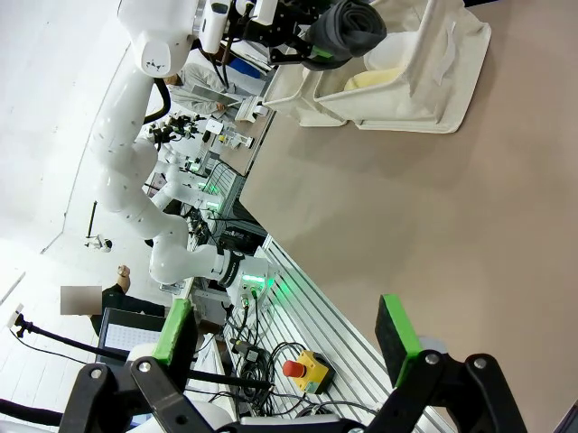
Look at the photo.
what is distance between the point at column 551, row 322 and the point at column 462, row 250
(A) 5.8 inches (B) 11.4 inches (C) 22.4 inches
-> (A)
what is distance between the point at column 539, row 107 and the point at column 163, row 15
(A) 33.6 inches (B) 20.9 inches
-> (B)
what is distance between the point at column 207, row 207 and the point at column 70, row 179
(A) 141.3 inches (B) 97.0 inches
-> (A)
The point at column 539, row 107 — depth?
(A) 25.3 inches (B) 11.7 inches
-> (B)
